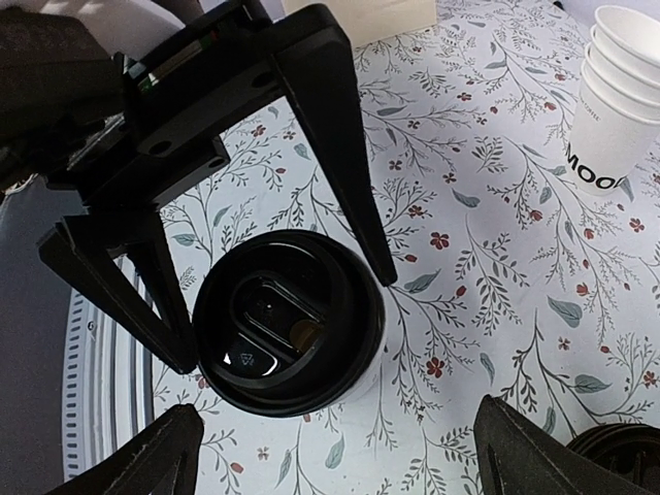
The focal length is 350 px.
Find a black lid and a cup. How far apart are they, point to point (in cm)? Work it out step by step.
Black lid: at (287, 319), depth: about 14.4 cm
Cup: at (611, 138), depth: about 20.6 cm
Gap in the image plane: about 26.3 cm
Depth gap = 20.6 - 14.4 = 6.2 cm
Straight-line distance = sqrt(gap in the image plane^2 + depth gap^2) = sqrt(26.3^2 + 6.2^2) = 27.0 cm
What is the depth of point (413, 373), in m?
0.24
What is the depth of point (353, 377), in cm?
13.8
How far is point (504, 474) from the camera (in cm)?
7.5
